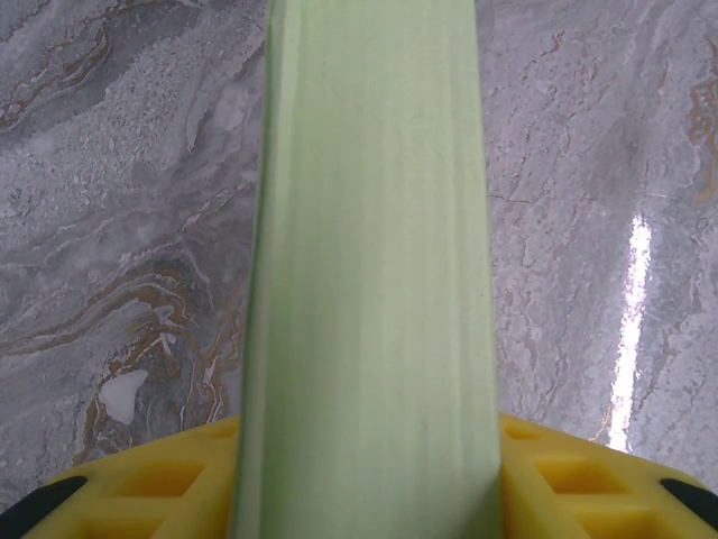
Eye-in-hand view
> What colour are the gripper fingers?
The gripper fingers are yellow with black parts.
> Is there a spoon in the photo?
No
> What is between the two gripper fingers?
A long, flat-sided object
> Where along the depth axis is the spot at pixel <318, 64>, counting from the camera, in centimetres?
7.7 cm.
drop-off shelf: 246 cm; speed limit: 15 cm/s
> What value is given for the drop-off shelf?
246 cm
